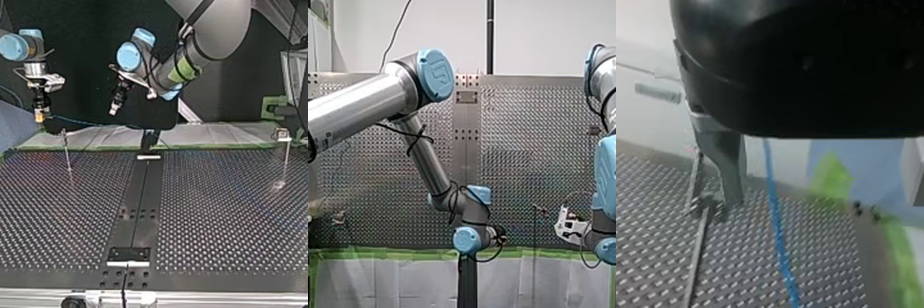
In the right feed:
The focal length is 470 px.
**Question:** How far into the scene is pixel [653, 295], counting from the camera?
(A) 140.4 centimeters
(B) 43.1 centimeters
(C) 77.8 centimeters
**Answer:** B

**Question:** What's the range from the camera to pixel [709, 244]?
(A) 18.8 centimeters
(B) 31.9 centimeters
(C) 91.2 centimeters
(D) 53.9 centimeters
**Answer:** D

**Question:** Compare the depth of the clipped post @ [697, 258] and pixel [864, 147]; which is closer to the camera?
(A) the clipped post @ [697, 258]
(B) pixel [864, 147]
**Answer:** A

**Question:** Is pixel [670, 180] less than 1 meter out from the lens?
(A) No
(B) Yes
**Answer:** B

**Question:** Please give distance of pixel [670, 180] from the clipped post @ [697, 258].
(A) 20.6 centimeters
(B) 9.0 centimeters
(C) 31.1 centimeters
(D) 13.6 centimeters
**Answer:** C

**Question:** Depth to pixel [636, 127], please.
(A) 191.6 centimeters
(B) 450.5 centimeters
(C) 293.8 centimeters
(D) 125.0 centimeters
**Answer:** D

